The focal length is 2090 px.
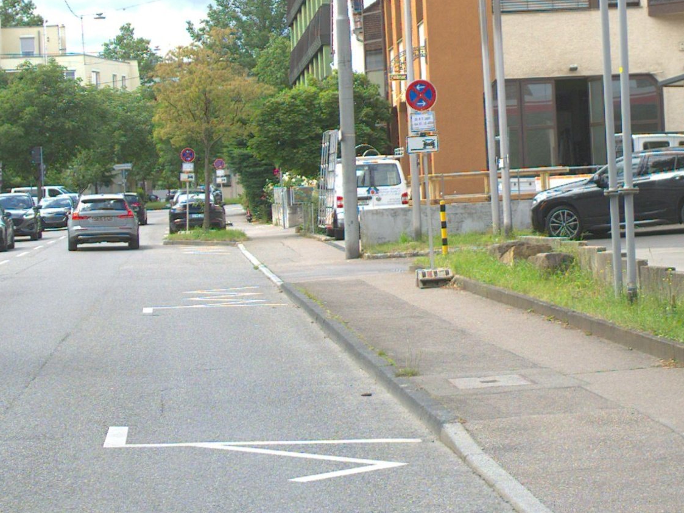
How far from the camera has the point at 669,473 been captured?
1059cm

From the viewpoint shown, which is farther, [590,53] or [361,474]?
[590,53]

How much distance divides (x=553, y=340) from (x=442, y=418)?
5045 mm

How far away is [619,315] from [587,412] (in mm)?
5445

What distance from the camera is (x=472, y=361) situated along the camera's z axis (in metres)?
17.0

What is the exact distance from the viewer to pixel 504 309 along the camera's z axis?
22850 mm

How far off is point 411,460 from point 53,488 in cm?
218

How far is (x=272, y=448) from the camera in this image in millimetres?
12445

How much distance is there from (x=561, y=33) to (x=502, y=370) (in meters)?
35.6

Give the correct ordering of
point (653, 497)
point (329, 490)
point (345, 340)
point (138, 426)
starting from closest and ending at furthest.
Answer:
point (653, 497) → point (329, 490) → point (138, 426) → point (345, 340)

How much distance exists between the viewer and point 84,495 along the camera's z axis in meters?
10.7

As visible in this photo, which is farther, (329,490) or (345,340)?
(345,340)

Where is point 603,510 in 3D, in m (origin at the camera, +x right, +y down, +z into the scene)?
(1.21, 1.17, 9.73)

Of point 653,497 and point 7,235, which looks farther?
point 7,235

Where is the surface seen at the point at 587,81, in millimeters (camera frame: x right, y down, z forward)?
(7180, -5080, 61158)

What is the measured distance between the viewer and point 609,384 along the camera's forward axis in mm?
14636

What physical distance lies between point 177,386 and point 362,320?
5923mm

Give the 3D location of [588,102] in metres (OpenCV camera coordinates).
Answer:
(7.16, -4.45, 60.58)

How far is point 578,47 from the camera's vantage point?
5105 cm

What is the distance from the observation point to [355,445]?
12.7 m

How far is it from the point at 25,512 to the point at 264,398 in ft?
18.5

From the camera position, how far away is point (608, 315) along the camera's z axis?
18.8 m

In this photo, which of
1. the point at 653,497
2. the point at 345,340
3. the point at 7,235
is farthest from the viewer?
the point at 7,235
